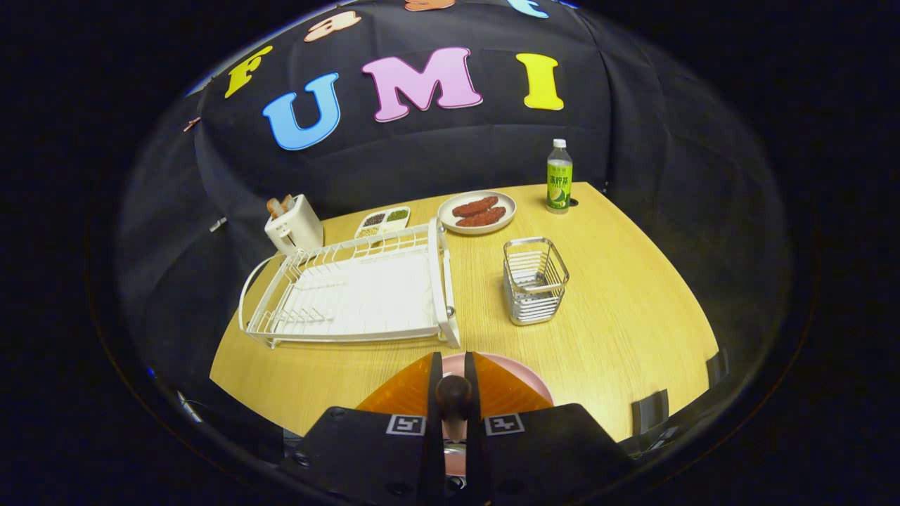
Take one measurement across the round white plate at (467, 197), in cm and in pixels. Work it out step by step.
Physical span ≈ 19.0 cm
Edge pixels: (438, 212), (515, 212)
Span in the image = 515 - 438 = 77 px
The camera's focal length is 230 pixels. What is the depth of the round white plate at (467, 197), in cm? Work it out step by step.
Depth = focal length · physical span / span in the image = 230 · 19.0 / 77 = 56.8 cm
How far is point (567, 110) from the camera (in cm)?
56.3
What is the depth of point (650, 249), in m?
0.38
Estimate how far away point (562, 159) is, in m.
0.42
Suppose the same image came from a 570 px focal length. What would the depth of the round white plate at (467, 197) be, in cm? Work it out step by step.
Depth = focal length · physical span / span in the image = 570 · 19.0 / 77 = 140.6 cm
